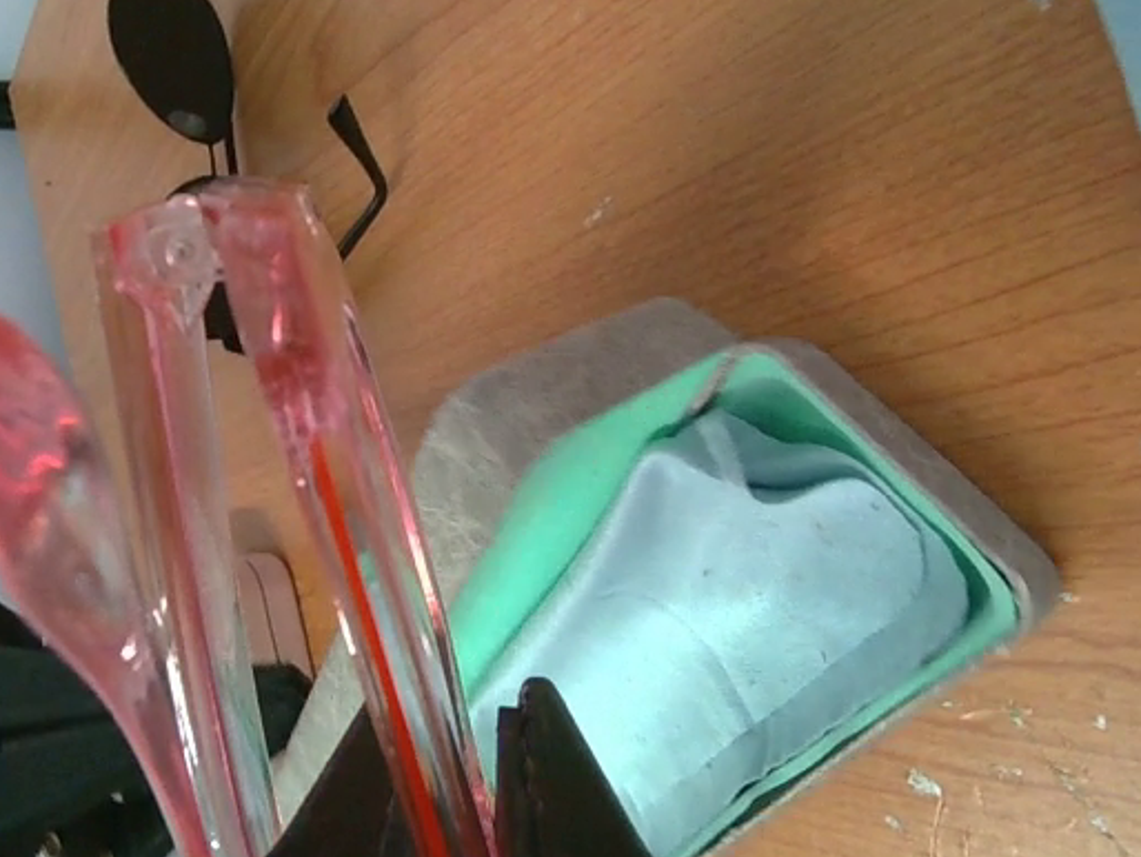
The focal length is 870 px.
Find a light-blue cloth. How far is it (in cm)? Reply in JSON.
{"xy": [749, 596], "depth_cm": 14.1}
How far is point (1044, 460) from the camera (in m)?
0.137
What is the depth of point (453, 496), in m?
0.160
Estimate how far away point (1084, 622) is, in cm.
13.7
